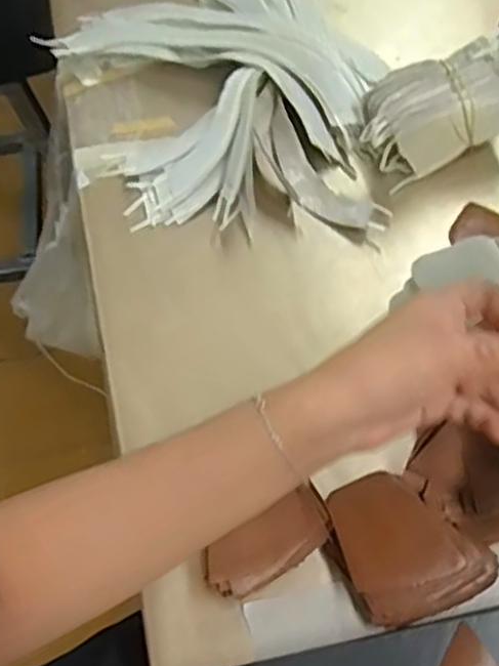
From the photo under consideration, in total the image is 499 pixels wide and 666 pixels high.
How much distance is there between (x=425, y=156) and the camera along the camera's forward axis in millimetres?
565

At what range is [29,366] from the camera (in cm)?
135.3

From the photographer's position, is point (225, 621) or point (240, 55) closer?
point (225, 621)

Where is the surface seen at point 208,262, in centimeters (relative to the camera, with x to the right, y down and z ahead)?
(-3.0, -5.0, 56.9)

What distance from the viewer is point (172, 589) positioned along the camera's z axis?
45.0 cm

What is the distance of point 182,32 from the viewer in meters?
0.66

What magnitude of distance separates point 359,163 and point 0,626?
0.42m

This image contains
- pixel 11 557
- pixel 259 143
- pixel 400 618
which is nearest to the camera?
pixel 11 557

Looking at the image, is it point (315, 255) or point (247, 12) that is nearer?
point (315, 255)

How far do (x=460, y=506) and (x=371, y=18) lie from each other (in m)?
0.45

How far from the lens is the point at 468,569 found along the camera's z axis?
414mm

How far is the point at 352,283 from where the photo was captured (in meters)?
0.55

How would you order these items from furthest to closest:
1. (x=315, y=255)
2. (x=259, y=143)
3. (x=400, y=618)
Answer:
1. (x=259, y=143)
2. (x=315, y=255)
3. (x=400, y=618)

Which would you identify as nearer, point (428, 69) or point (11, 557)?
point (11, 557)

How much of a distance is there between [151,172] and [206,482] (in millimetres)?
305

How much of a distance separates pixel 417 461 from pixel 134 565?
0.18m

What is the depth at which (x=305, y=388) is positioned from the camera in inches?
13.99

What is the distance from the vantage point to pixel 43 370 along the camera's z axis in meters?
1.36

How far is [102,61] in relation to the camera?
0.66 m

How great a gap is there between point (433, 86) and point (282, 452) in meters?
0.32

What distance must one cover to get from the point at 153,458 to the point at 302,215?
0.862 feet

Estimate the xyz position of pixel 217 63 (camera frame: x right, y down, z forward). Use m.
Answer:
(-0.023, -0.210, 0.625)

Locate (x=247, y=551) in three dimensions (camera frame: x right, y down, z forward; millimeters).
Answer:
(-1, 130, 431)
